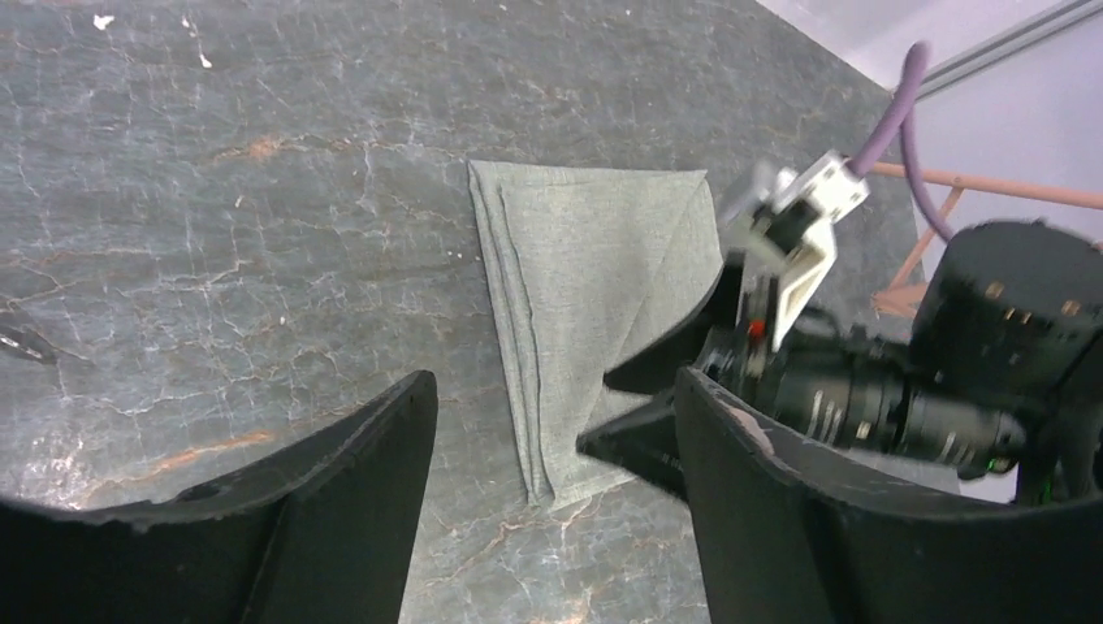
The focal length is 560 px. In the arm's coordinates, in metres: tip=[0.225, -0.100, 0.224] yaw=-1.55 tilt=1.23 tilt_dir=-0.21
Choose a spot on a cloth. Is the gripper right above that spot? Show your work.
Cloth: pixel (598, 243)
Where the gripper would land: (351, 433)
Offset right in the image ≈ 0.181 m
Offset up in the image ≈ 0.159 m
Image right, in the arm's axes = (cos(yaw), sin(yaw)) = (cos(-1.55), sin(-1.55)) = (0.021, -1.000)
Image up, in the arm's axes = (-sin(yaw), cos(yaw)) = (1.000, 0.021)
Move = offset right · image right + offset up · image up = 0.181 · (0.021, -1.000) + 0.159 · (1.000, 0.021) = (0.163, -0.178) m
Goal = tip + move = (0.225, -0.100) + (0.163, -0.178) = (0.388, -0.278) m
Length of the move = √(0.163² + (-0.178)²) = 0.241 m
Lined up (within 0.02 m)? 0.241 ≥ 0.02, so no
